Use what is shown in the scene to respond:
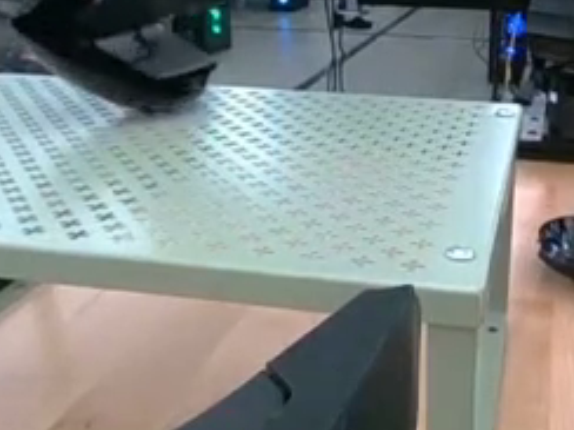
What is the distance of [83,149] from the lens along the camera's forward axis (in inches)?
13.97

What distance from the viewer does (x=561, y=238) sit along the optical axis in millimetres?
506

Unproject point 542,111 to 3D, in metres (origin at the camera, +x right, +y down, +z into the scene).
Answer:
(0.266, -0.108, 0.763)

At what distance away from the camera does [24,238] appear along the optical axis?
10.44 inches

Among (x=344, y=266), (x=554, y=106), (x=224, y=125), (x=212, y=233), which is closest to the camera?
(x=344, y=266)

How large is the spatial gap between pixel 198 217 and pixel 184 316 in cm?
22.9

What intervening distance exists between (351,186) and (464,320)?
93 mm

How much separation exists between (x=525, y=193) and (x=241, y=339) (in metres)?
0.30

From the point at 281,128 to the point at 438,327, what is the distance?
0.566ft

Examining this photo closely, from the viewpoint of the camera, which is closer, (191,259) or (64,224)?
(191,259)

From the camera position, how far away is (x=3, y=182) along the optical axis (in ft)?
1.05

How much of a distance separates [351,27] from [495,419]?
1.07 m

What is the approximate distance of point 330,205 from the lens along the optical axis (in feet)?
0.91

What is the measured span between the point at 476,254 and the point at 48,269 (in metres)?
0.13

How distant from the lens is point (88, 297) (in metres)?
0.53

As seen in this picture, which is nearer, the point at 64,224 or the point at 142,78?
the point at 64,224

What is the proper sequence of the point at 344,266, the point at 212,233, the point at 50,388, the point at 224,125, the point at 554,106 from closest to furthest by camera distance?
the point at 344,266
the point at 212,233
the point at 224,125
the point at 50,388
the point at 554,106

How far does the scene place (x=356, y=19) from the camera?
4.194 feet

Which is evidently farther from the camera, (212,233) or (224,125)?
(224,125)

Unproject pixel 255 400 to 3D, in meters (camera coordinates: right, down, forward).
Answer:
(-0.002, 0.017, 0.072)

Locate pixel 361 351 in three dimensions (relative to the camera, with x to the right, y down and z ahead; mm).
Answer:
(8, 14, 81)

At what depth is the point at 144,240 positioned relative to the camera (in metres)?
0.26

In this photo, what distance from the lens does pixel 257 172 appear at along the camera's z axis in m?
0.32
